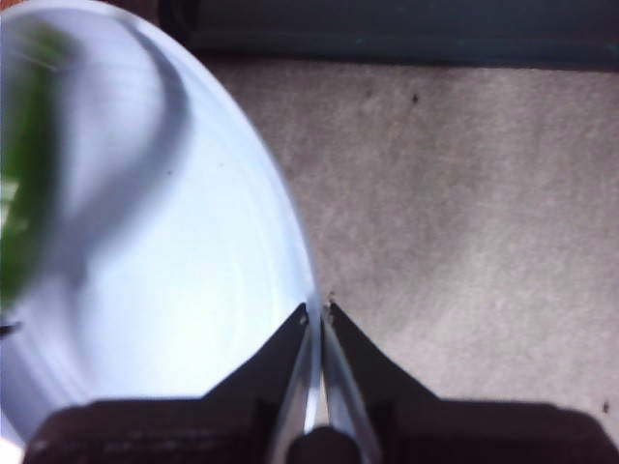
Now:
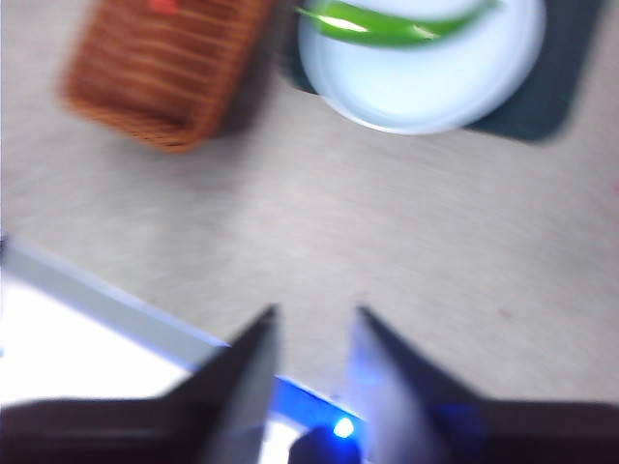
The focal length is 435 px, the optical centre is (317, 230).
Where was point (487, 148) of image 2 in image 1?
[532, 96]
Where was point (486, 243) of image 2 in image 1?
[556, 279]
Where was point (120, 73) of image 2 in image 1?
out of view
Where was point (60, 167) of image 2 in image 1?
out of view
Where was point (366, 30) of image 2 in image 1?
out of view
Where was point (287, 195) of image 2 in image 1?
hidden
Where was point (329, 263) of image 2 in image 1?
hidden
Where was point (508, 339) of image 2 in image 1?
out of view
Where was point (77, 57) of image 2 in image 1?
out of view
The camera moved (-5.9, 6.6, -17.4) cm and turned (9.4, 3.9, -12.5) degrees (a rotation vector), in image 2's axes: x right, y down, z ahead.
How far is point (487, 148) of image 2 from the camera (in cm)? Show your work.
In image 1: (532, 96)
Lens distortion: small
With the camera's turn undone = (532, 96) rotated by (-9.4, -3.9, 12.5) degrees = (506, 216)
Disparity in y = 216 − 148 = 68 px
Pixels from centre = 216 − 230 = -14 px
Depth = (focal length × move down − pixels from centre × move ahead) / disparity = (435 × 6.6 − (-14) × (-17.4)) / 68 = (2871 − 243.6) / 68 = 2627.4 / 68 = 38.6 cm
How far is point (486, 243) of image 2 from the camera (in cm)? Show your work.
In image 1: (556, 279)
Lens distortion: small
With the camera's turn undone = (556, 279) rotated by (-9.4, -3.9, 12.5) degrees = (504, 398)
Disparity in y = 398 − 243 = 155 px
Pixels from centre = 398 − 230 = 168 px
Depth = (focal length × move down − pixels from centre × move ahead) / disparity = (435 × 6.6 − 168 × (-17.4)) / 155 = (2871 − (-2923.2)) / 155 = 5794.2 / 155 = 37.4 cm
